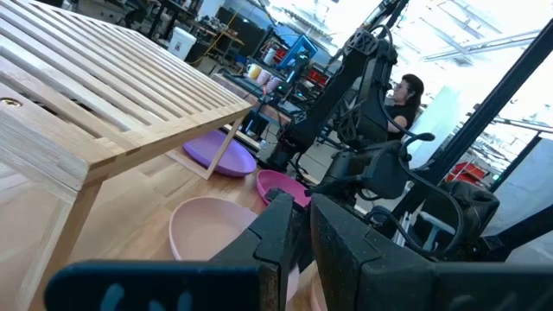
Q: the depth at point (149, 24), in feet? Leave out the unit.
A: 14.8
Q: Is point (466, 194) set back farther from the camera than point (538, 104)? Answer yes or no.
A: no
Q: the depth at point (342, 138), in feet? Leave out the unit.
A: 1.5
